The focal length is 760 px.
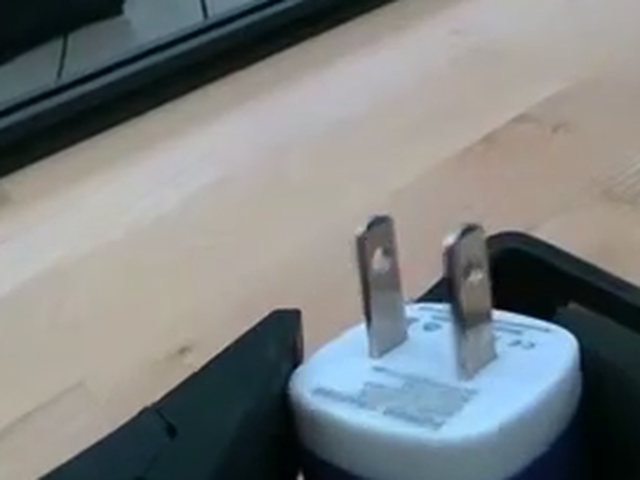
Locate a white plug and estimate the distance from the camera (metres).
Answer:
(436, 410), 0.081 metres

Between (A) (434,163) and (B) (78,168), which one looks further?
(B) (78,168)

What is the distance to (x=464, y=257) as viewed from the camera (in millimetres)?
92

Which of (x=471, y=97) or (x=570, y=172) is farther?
(x=471, y=97)

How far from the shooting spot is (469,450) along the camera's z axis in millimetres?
78

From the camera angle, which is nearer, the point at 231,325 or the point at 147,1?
the point at 231,325

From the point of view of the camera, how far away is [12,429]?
214mm

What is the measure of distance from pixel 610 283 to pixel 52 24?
2470 mm

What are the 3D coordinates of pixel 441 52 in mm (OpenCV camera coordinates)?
(55, -85, 339)

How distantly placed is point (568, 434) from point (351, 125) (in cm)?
23.0

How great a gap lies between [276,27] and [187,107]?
60 millimetres

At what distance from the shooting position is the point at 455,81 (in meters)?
0.319

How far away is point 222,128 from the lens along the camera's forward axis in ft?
1.024

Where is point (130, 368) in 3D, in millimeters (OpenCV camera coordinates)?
(-54, 37, 225)

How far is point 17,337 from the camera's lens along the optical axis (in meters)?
0.239

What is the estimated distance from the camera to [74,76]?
0.316m

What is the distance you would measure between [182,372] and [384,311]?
13.8cm

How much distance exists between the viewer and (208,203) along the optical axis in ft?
0.910
